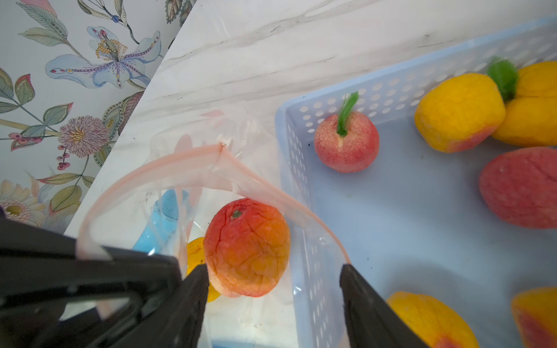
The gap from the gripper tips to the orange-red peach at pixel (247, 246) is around 3cm.
